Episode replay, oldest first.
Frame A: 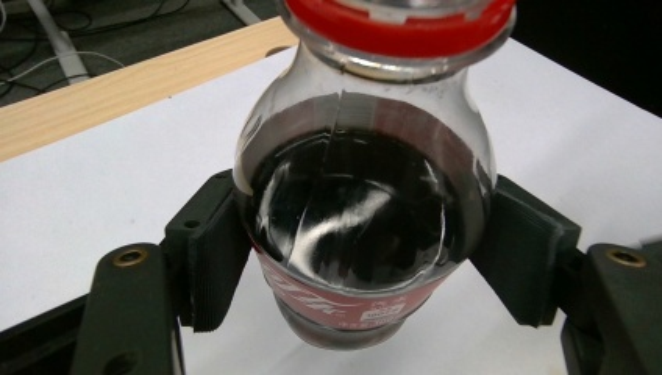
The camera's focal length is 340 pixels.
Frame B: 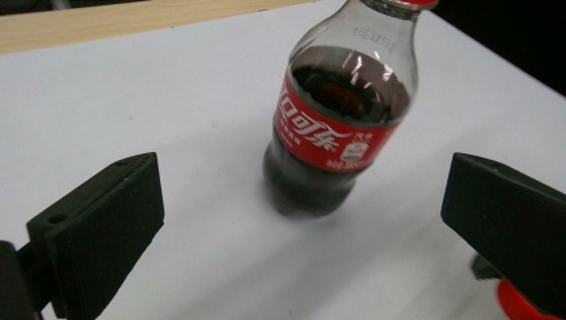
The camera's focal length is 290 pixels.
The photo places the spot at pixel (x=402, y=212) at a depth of 21.9 centimeters.
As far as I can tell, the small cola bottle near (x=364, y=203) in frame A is 7.1 centimeters from the camera.
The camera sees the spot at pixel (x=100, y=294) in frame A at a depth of 5.7 centimeters.
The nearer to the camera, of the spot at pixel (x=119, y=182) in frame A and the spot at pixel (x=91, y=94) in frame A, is the spot at pixel (x=119, y=182) in frame A.
